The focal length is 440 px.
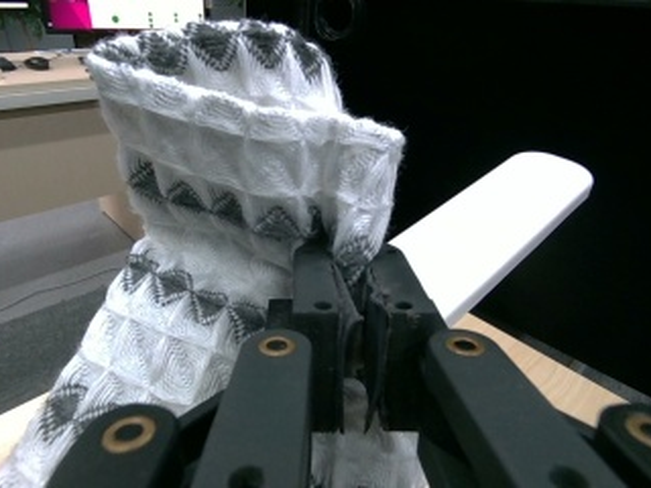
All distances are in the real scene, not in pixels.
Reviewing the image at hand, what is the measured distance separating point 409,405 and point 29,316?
69.37 inches

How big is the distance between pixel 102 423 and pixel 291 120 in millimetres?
66

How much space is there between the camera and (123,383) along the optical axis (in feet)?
0.395

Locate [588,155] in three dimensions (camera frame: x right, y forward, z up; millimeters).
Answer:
(591, 1006, 199)

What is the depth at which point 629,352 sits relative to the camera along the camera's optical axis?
1.092 metres

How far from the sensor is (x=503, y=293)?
1262mm

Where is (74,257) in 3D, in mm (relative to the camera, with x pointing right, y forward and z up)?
(-1055, 1811, -55)

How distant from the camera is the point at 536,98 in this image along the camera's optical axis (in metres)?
1.043

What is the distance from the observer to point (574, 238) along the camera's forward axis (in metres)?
1.083

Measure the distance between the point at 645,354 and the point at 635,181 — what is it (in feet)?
1.390

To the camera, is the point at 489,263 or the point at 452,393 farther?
the point at 489,263

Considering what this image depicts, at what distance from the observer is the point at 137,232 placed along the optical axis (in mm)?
1892

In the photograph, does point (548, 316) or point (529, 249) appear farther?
point (548, 316)

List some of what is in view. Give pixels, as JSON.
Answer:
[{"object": "cloth", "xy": [226, 173]}]

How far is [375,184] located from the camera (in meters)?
0.097

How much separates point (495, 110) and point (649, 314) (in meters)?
0.596

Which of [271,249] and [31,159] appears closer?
[271,249]

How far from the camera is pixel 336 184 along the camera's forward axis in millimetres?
98
